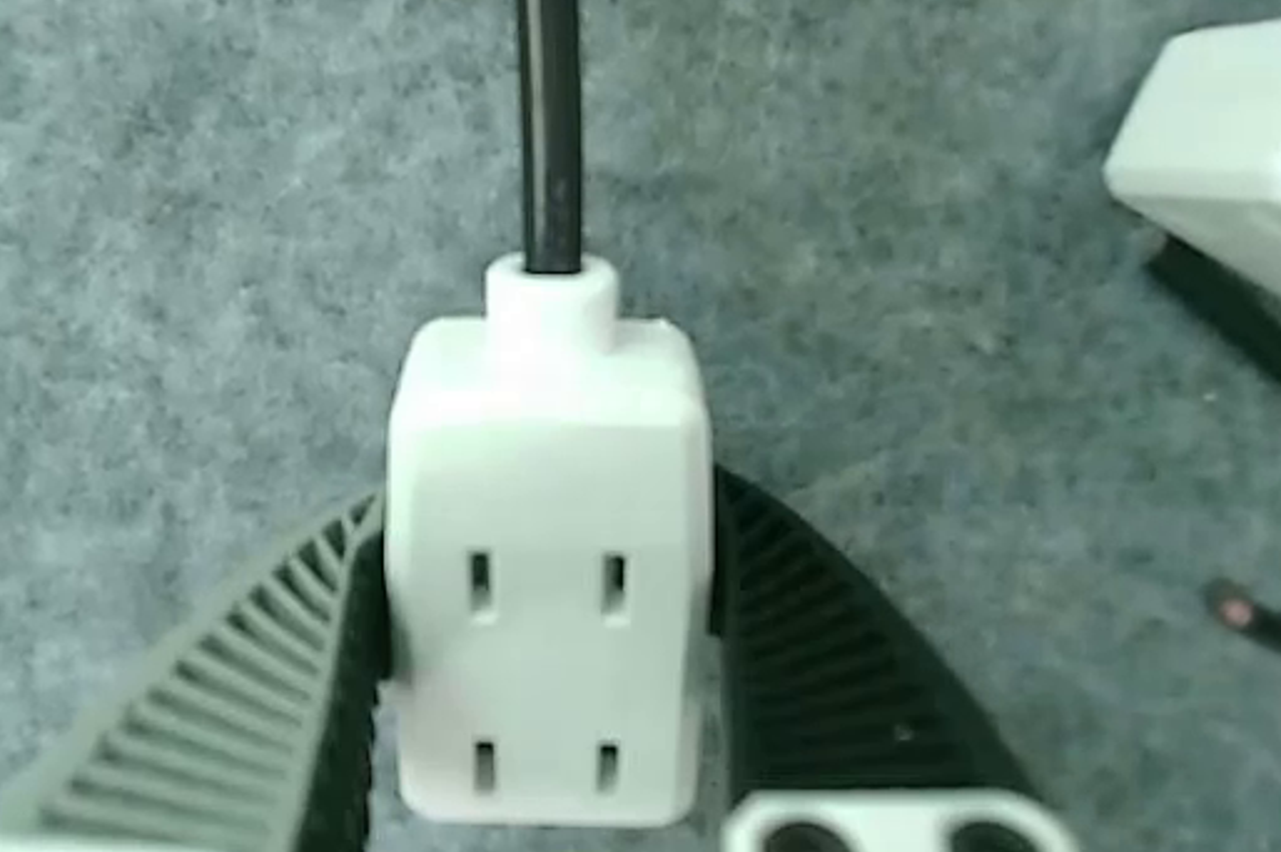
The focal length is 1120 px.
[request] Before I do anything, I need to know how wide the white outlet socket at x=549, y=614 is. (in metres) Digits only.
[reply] 0.030
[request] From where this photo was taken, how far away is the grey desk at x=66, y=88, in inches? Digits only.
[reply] 5.2
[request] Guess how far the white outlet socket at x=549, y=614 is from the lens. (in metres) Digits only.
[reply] 0.104
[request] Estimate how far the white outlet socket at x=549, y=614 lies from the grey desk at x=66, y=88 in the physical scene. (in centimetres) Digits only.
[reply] 8.4
